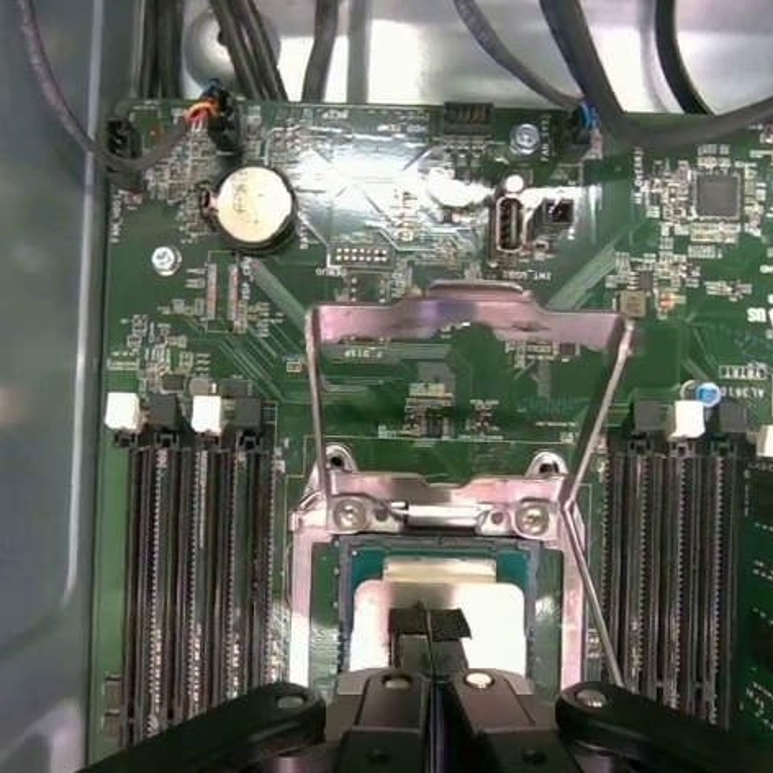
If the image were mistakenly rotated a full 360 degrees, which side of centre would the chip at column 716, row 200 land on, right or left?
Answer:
right
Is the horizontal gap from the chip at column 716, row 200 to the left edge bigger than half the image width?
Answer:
yes
